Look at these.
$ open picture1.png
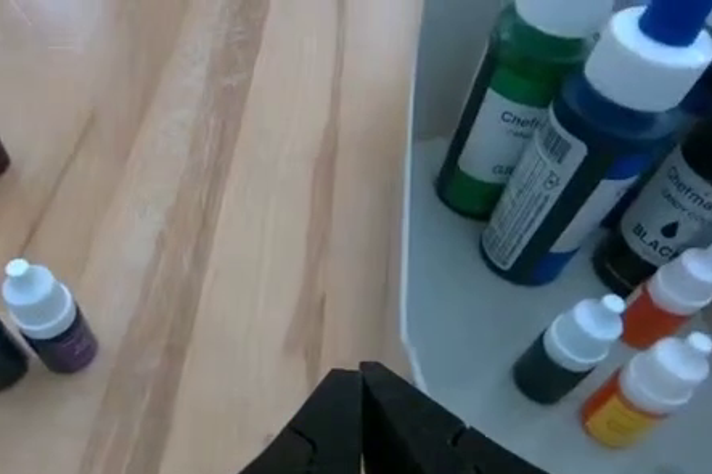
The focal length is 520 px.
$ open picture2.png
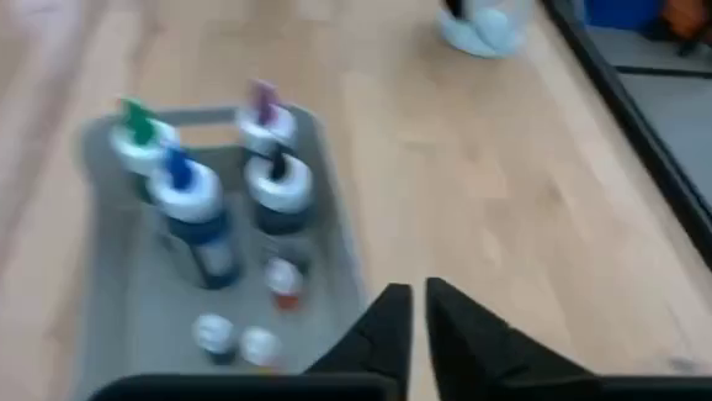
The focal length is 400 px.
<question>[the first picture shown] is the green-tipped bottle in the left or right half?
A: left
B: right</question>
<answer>B</answer>
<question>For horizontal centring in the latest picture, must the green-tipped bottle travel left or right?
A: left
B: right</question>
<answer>B</answer>
